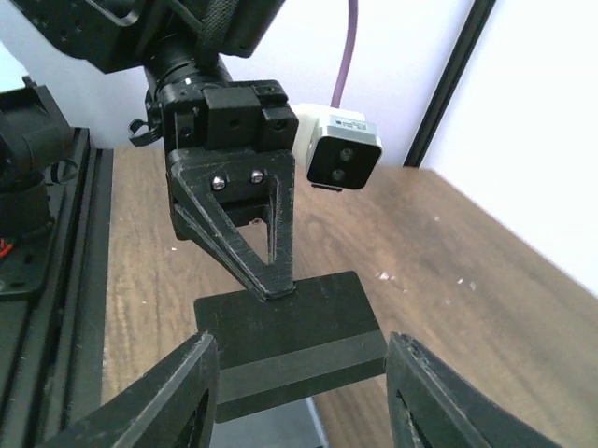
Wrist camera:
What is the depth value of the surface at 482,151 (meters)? 0.772 meters
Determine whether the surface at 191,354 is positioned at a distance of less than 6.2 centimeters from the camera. No
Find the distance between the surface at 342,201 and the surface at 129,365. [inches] 17.0 inches
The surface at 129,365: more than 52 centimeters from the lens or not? No
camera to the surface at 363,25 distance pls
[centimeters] 70.0 centimeters
